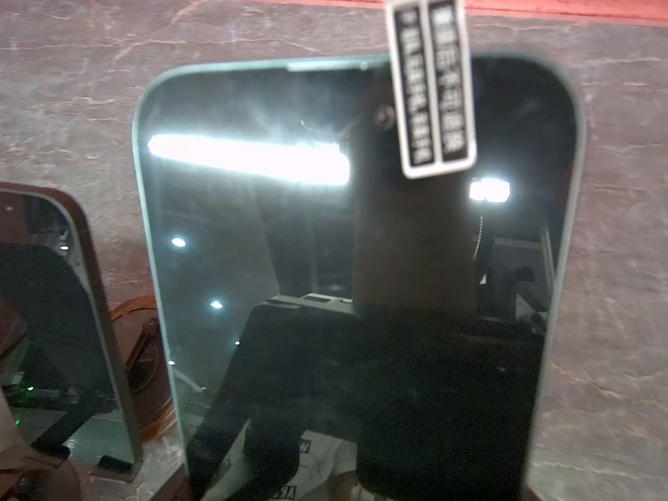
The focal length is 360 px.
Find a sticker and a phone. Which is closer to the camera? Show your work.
Sticker: at (448, 120), depth ~ 5.3 cm
Phone: at (13, 234), depth ~ 14.4 cm
Compare the depths: 5.3 < 14.4
Answer: sticker
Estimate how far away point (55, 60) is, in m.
0.380
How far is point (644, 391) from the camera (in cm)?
20.9
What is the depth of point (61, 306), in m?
0.156
